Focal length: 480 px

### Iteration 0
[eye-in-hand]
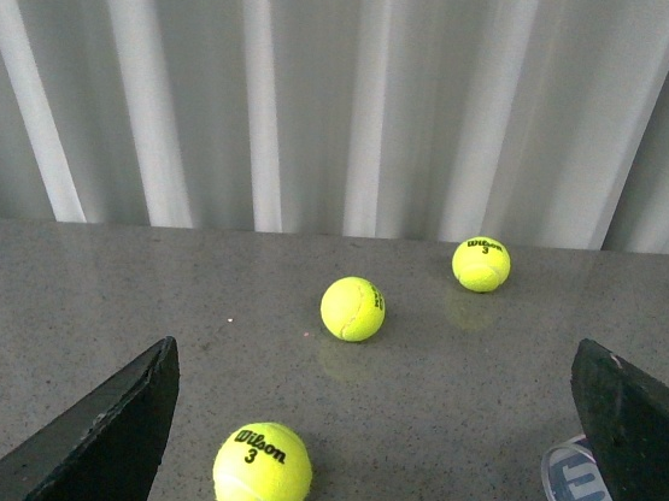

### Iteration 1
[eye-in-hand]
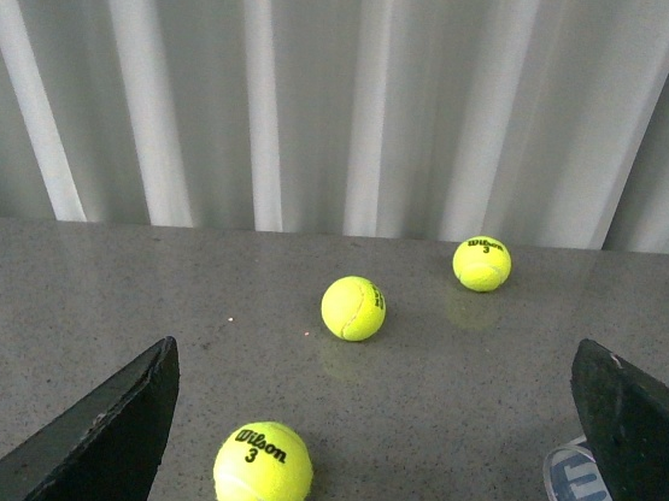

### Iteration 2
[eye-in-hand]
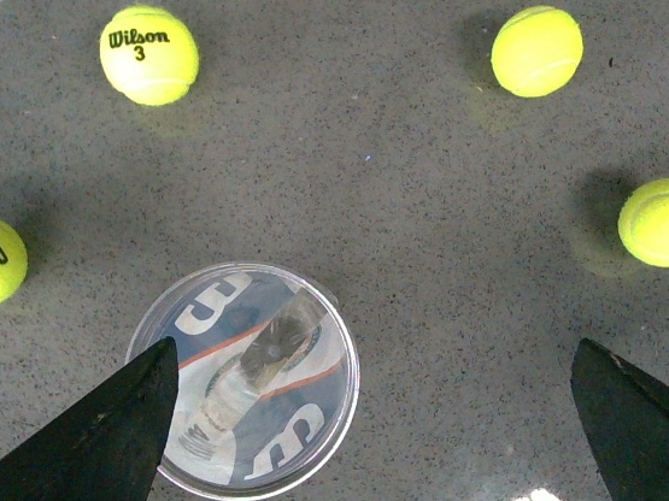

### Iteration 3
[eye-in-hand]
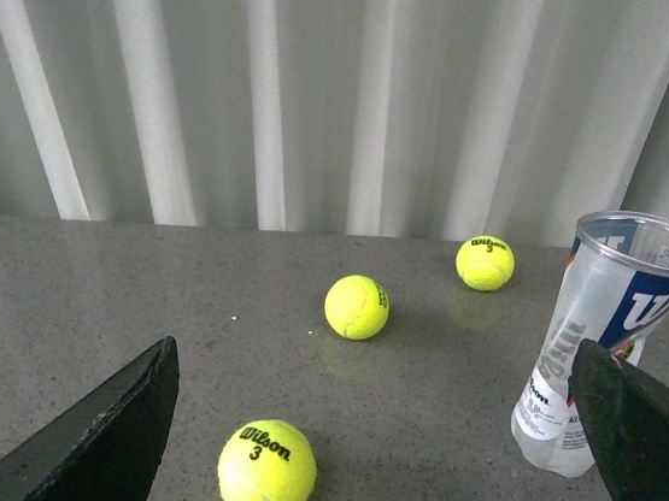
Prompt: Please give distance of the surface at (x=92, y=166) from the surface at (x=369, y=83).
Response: approx. 40.2cm

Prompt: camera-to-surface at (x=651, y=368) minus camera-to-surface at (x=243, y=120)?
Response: approx. -14.1cm

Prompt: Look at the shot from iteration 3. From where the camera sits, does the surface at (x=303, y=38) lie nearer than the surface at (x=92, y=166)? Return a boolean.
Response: true

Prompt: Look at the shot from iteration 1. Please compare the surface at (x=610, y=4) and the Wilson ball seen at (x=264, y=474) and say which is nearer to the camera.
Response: the Wilson ball seen at (x=264, y=474)

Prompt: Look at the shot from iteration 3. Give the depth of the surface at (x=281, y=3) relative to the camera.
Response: approx. 54.0cm

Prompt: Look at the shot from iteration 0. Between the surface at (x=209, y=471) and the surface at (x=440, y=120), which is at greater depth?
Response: the surface at (x=440, y=120)

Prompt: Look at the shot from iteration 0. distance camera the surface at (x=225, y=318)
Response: approx. 53.5cm

